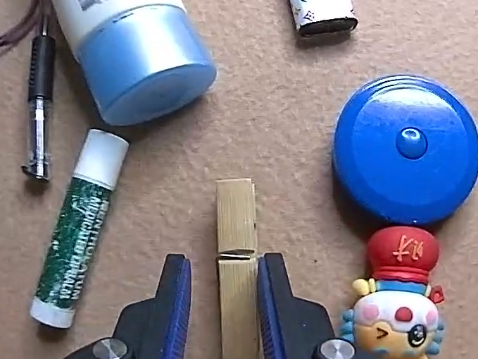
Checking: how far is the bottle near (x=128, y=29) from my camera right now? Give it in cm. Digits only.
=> 13.9
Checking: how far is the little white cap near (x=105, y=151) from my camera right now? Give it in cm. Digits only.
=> 14.5
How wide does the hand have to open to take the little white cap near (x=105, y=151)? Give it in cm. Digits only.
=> 1.5
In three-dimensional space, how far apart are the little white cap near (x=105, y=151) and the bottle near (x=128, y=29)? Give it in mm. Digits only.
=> 42
